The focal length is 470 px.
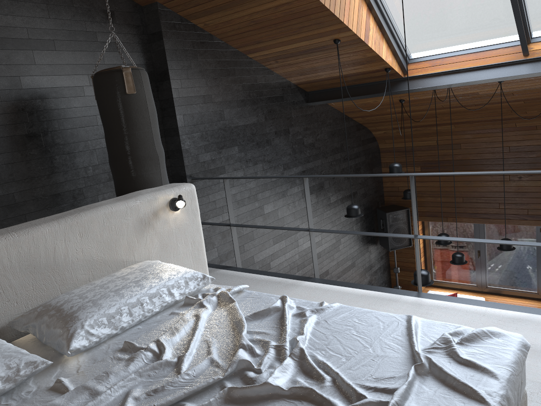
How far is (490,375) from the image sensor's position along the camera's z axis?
143 centimetres

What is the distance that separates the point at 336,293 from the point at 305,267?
279 cm

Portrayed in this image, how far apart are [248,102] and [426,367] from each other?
442 cm

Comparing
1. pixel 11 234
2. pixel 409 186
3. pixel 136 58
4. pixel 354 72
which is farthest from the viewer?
pixel 409 186

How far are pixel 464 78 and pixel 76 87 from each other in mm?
4052

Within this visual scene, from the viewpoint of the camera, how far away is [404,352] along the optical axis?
1.62 metres

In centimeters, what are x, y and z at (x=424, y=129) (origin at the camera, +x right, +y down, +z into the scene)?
(250, -117, 761)

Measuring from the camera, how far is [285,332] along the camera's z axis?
182 centimetres

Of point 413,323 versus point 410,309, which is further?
point 410,309

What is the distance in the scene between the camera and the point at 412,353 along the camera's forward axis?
1.60 meters

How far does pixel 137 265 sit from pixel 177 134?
2.45 meters

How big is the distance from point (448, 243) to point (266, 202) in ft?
7.98

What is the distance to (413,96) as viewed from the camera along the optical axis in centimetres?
627

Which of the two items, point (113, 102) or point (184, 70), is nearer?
point (113, 102)

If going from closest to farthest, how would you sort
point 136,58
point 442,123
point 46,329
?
point 46,329, point 136,58, point 442,123

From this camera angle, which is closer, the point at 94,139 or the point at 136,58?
the point at 94,139

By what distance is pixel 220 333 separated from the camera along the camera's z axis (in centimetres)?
194

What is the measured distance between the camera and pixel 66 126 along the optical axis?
3929 mm

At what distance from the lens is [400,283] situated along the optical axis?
8.79 meters

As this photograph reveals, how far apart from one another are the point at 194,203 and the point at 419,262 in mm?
1778

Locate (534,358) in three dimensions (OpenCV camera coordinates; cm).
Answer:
(144, 85, 255)

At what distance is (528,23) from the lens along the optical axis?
15.5 feet

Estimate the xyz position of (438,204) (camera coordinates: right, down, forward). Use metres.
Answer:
(2.88, 0.05, 8.01)
